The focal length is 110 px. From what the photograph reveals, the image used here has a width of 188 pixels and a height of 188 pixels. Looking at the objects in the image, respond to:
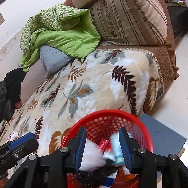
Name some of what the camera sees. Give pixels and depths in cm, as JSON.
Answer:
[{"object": "teal tube", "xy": [117, 150], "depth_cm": 22.0}, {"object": "white wrapper", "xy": [91, 157], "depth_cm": 18.8}, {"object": "black bag", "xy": [96, 173], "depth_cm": 19.0}]

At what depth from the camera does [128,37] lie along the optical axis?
1.373 ft

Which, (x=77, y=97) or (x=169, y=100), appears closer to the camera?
(x=77, y=97)

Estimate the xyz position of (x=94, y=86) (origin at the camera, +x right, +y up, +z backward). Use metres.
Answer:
(0.003, 0.024, -0.353)

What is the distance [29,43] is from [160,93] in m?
1.007

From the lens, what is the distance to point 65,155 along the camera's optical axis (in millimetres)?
71

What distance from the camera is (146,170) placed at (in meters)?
0.054

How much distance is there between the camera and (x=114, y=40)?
55.2 centimetres

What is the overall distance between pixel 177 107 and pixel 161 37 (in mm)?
468

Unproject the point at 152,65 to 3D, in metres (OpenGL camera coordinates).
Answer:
(0.207, 0.108, -0.333)

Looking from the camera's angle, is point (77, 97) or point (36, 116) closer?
point (77, 97)

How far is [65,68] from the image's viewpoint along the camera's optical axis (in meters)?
0.694

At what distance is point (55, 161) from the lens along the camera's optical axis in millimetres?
63

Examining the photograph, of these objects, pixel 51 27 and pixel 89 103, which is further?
pixel 51 27

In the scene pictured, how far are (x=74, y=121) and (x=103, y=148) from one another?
4.55 inches

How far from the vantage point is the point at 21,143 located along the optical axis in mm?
111

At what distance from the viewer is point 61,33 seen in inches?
26.38

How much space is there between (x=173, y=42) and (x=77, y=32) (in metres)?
0.636
